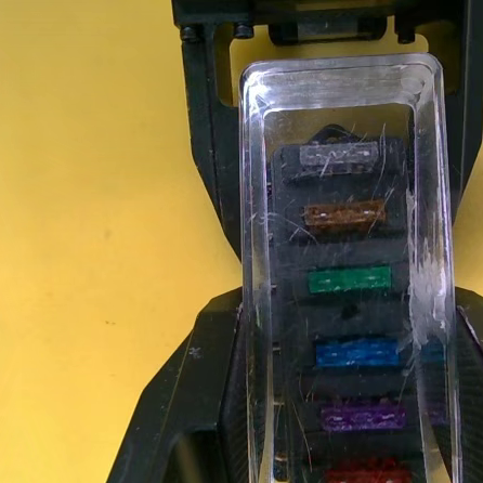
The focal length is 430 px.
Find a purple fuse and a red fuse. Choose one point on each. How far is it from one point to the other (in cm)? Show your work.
Purple fuse: at (346, 417), depth ~ 8.9 cm
Red fuse: at (377, 479), depth ~ 9.0 cm
Gap across the image ~ 1.5 cm
Depth gap = 9.0 - 8.9 = 0.1 cm
Distance = sqrt(gap across the image**2 + depth gap**2) = sqrt(1.5**2 + 0.1**2) = 1.5 cm
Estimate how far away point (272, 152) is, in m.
0.096
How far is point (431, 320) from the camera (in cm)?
8.8
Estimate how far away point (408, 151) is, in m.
0.093
